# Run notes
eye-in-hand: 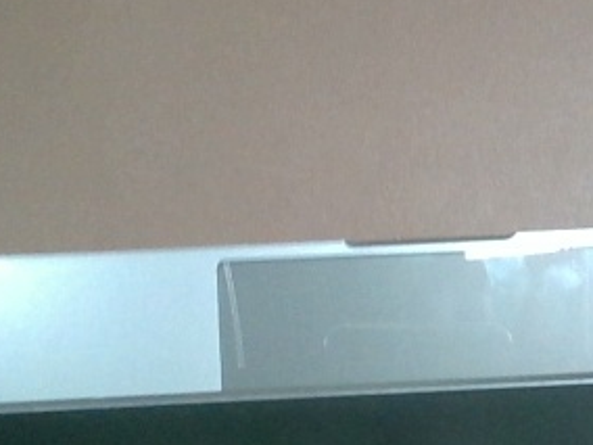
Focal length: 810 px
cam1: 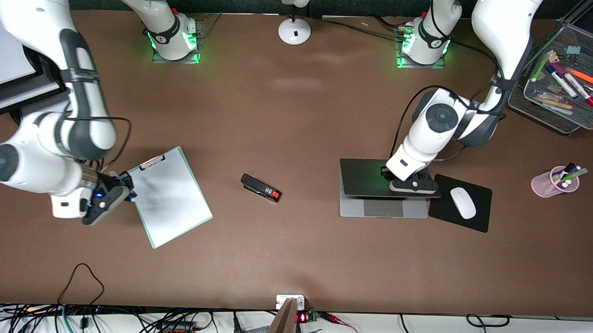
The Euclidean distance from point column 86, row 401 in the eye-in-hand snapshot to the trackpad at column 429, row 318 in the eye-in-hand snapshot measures 140 mm.
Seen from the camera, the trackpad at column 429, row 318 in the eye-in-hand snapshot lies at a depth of 253 mm.
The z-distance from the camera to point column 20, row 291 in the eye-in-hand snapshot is 275 mm.
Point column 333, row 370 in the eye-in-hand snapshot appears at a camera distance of 255 mm.
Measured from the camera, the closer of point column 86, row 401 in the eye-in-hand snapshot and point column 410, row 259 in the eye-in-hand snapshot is point column 86, row 401 in the eye-in-hand snapshot.
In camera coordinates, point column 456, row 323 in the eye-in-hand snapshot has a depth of 252 mm.
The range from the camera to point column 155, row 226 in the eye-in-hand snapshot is 279 mm.
